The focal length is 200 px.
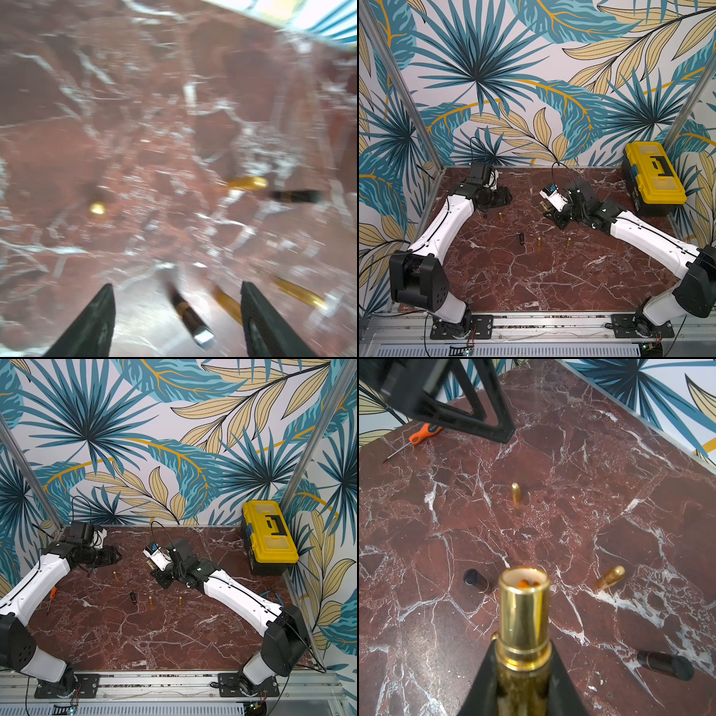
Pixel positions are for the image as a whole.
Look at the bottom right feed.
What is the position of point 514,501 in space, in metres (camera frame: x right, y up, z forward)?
(-0.045, 0.062, 0.371)

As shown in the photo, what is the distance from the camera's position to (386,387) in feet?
0.318

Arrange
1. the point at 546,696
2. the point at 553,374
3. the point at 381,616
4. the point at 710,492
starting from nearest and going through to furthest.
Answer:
the point at 546,696 → the point at 381,616 → the point at 710,492 → the point at 553,374

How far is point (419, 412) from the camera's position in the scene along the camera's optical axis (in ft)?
0.362

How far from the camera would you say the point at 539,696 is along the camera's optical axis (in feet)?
0.222

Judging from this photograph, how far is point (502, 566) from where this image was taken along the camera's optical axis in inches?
12.83

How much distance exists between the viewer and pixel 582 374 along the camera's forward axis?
544mm

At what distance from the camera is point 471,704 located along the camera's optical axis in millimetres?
60

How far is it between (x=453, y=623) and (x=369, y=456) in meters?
0.401

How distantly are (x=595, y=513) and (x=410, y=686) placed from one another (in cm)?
37.2

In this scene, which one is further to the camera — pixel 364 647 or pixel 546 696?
pixel 364 647

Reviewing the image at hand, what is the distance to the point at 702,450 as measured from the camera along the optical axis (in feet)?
1.413

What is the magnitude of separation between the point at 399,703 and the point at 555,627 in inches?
9.05

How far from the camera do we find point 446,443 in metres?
0.430

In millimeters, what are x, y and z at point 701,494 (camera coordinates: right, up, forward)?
(289, 72, 385)

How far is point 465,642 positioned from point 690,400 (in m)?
0.559

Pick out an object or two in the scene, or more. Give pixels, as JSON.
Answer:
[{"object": "lipstick", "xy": [523, 606]}]

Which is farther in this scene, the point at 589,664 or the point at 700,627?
the point at 700,627
